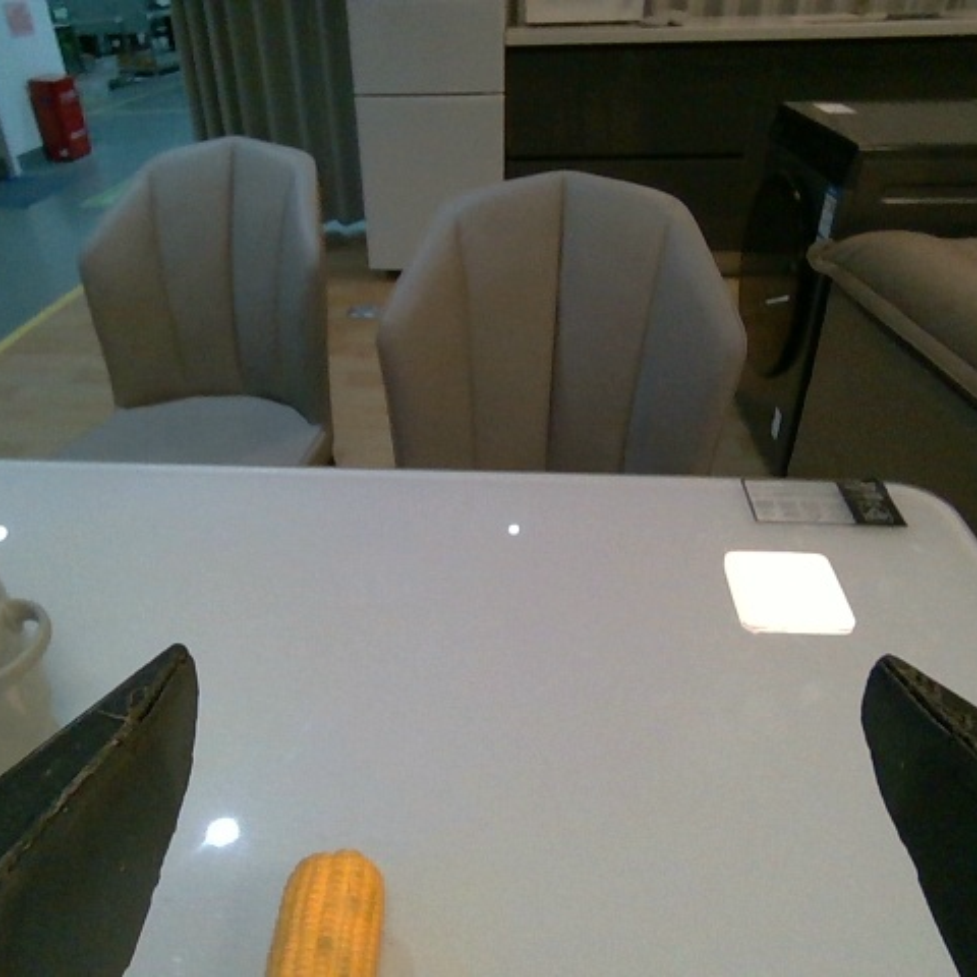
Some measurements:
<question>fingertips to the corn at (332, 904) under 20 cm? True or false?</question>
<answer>False.</answer>
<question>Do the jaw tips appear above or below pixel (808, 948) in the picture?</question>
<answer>Above.</answer>
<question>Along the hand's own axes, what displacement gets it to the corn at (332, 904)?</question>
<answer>7.0 cm left, 29.0 cm down, 15.9 cm forward.</answer>
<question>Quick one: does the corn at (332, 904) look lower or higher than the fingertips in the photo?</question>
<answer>Lower.</answer>
